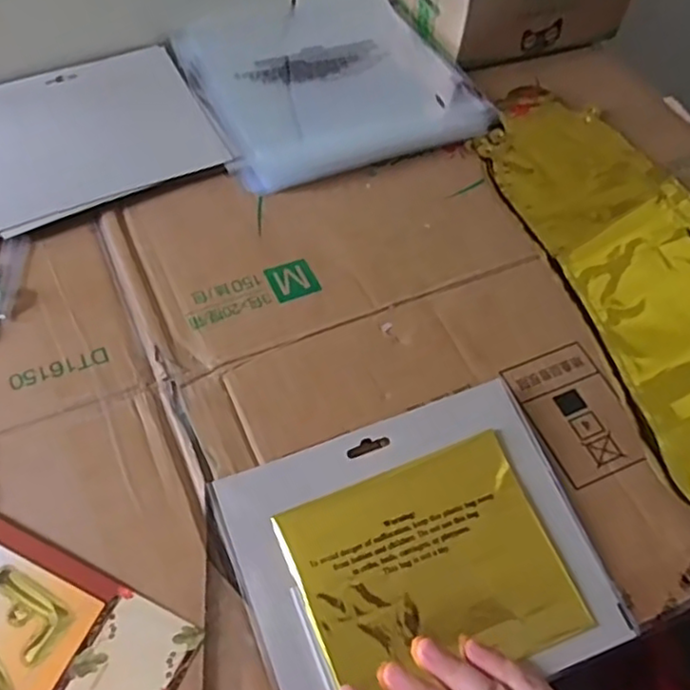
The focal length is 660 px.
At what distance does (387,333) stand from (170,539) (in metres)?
0.199

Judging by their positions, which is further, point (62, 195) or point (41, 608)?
point (62, 195)

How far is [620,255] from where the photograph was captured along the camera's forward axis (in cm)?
56.0

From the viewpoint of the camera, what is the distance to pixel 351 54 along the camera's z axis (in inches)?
24.67

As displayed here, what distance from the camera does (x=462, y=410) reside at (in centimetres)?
42.9

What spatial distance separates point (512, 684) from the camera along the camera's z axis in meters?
0.347

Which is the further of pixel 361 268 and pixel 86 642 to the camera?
pixel 361 268

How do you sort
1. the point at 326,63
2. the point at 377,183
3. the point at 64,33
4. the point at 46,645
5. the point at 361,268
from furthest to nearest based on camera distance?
the point at 64,33, the point at 326,63, the point at 377,183, the point at 361,268, the point at 46,645

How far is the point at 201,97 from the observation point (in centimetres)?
57.7

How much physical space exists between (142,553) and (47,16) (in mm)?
606

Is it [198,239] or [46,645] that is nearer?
[46,645]

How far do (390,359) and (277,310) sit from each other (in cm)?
8.7

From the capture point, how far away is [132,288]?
47.2 cm

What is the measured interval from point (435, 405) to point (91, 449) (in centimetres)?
21.9

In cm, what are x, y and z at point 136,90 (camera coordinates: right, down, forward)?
(-18.5, -22.1, 58.2)

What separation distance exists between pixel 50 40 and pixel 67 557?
58.8cm

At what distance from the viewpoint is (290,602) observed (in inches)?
14.15

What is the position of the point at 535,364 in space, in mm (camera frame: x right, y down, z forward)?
(129, 15, 466)

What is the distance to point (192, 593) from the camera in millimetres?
359

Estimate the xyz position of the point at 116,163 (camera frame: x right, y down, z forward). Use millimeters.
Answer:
(-188, -146, 535)

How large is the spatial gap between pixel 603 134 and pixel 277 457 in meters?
0.410

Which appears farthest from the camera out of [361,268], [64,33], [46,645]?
[64,33]

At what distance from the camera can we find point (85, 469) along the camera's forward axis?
392 millimetres
